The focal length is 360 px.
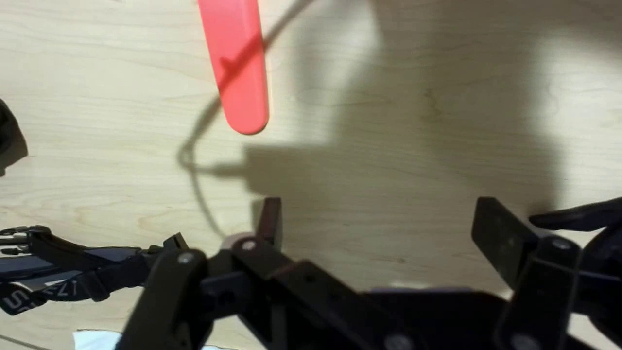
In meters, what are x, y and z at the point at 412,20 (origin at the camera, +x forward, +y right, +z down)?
(0.257, 0.072, -0.112)

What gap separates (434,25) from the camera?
0.257 meters

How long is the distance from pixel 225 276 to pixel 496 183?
0.260 m

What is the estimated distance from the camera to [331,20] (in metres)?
0.264

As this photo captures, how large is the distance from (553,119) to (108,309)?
483mm

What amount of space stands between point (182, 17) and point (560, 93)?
29.1 cm

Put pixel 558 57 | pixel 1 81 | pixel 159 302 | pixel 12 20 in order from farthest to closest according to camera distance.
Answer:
pixel 1 81 → pixel 12 20 → pixel 558 57 → pixel 159 302

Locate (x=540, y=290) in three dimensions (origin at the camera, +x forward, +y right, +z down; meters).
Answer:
(0.087, 0.056, 0.028)

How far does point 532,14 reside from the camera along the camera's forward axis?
0.809 ft

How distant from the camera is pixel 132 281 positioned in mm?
351

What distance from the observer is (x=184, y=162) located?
12.78 inches

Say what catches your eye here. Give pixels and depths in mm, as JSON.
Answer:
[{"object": "black strap", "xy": [72, 271], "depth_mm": 366}]

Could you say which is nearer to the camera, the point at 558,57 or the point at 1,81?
the point at 558,57

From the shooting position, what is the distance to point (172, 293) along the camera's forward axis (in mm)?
92

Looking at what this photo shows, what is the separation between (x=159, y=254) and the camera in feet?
1.096

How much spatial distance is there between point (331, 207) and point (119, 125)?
203 millimetres

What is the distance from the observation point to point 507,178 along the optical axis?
0.294 metres
